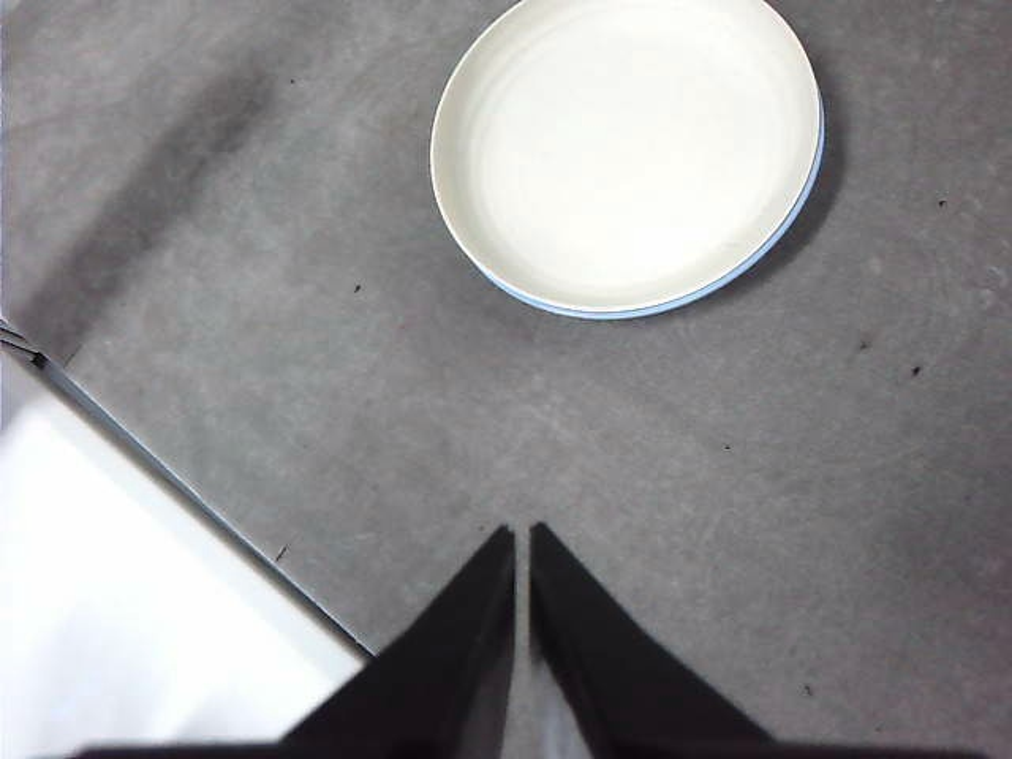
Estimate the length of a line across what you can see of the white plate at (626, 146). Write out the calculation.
Real span ≈ 20.2 cm
Opposite edges: (430, 158), (818, 158)
Span in pixels = 818 - 430 = 388 px
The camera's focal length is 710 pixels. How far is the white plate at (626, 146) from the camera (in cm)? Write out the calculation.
Depth = focal length * real span / span in pixels = 710 * 20.2 / 388 = 37.0 cm
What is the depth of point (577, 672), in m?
0.078
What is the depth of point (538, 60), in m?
0.429
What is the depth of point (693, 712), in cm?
7.0
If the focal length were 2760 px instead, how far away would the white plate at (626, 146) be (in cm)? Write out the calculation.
Depth = focal length * real span / span in pixels = 2760 * 20.2 / 388 = 143.7 cm
